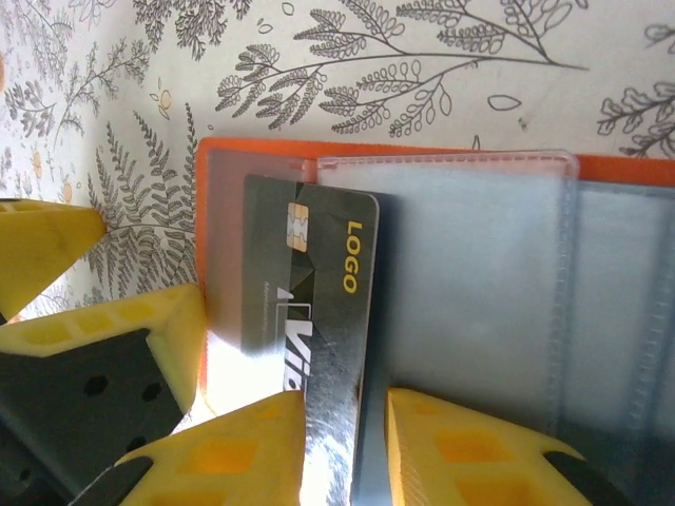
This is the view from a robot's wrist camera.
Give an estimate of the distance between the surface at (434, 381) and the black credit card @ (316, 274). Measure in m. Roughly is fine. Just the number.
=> 0.04
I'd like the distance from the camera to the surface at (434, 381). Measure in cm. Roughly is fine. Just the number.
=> 9
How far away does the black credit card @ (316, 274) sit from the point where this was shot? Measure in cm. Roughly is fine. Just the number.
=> 10
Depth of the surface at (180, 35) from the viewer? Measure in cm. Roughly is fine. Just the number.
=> 15
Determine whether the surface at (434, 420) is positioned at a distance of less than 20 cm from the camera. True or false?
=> true
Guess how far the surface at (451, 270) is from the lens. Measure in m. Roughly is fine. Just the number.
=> 0.08
